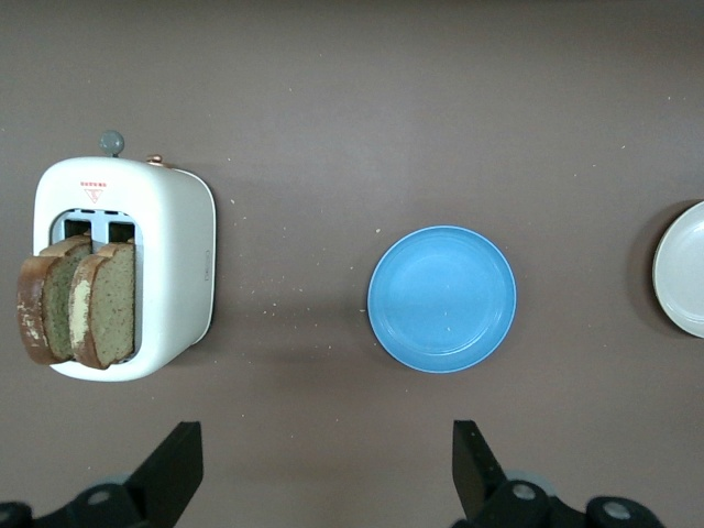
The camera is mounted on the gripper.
Question: Left/right offset of the blue plate near (441, 301) with respect to the end effector? A rough figure will do.
Answer: 13 centimetres to the right

Question: Along the direction of approach, how far does the blue plate near (441, 301) lie ahead of the tips? A rough figure will do.
Answer: ~42 centimetres

